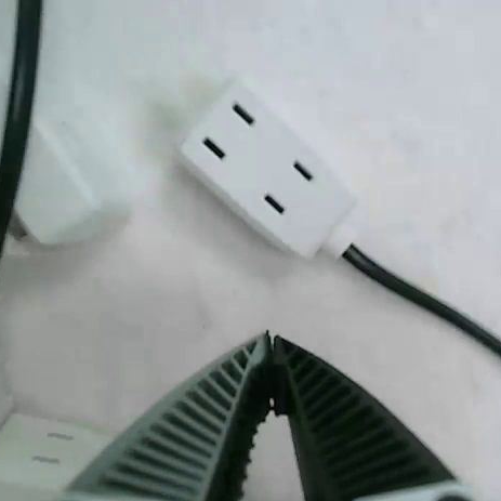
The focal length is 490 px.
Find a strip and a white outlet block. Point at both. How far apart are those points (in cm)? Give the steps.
Strip: at (29, 448), depth: about 13.4 cm
White outlet block: at (268, 174), depth: about 13.6 cm
Offset in the image plane: about 10.0 cm
Depth offset = 13.6 - 13.4 = 0.2 cm
Straight-line distance = sqrt(offset in the image plane^2 + depth offset^2) = sqrt(10.0^2 + 0.2^2) = 10.0 cm
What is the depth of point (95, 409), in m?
0.156
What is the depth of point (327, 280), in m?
0.160
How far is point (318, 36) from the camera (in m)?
0.156
